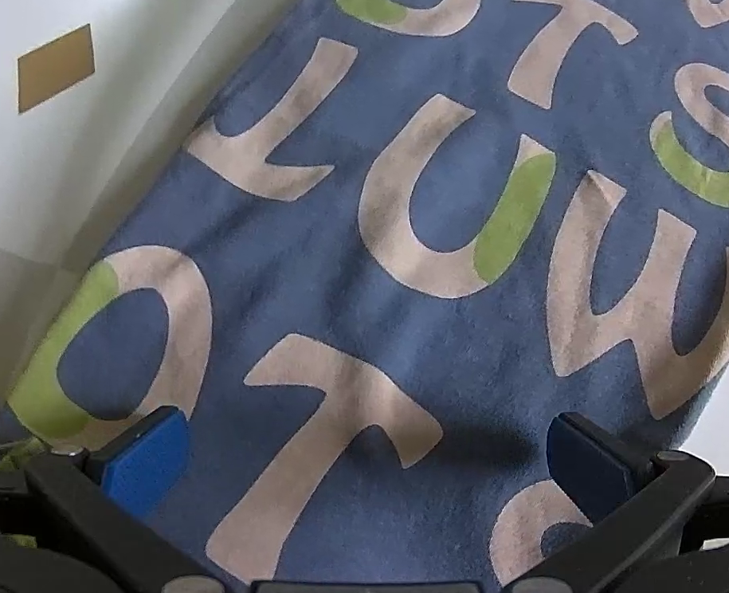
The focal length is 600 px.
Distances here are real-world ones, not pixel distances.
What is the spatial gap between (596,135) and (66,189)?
8.22 inches

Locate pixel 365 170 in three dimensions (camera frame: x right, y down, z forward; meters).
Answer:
(0.000, -0.041, 0.193)

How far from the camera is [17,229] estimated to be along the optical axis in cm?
21.5

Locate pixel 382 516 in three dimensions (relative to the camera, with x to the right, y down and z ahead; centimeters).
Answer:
(0.5, 5.9, 15.3)

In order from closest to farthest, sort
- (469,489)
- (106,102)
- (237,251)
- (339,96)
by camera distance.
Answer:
(469,489) → (237,251) → (339,96) → (106,102)

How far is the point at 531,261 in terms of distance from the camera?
18.2cm

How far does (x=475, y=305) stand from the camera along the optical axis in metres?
0.18

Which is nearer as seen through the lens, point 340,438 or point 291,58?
point 340,438

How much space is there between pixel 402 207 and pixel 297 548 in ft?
0.35

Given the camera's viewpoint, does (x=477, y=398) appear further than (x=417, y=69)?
No

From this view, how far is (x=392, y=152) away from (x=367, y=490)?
4.29 inches

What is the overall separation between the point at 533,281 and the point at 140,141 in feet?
0.52

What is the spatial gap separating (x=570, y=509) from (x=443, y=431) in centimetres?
4.3

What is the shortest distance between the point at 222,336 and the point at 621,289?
0.12m

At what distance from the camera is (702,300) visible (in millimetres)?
175

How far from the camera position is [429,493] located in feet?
0.51

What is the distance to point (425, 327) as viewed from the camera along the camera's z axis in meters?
0.17

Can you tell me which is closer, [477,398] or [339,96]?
[477,398]

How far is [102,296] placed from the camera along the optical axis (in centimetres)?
17.5

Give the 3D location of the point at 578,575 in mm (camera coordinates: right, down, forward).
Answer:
(27, 35, 65)

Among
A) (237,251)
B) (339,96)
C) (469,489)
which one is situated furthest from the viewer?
(339,96)

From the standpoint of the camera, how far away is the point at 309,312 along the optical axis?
17.5 cm

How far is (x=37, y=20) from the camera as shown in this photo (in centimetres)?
26.1
